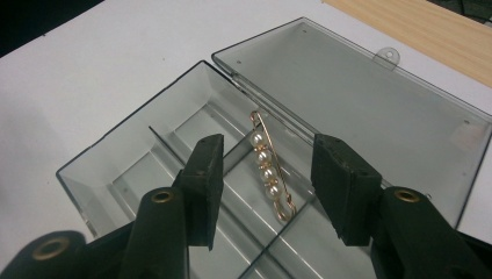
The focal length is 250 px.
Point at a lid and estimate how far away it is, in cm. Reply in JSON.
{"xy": [337, 92], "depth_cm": 21.1}
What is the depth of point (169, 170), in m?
0.194
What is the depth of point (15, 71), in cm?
26.5
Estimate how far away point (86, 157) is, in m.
0.162
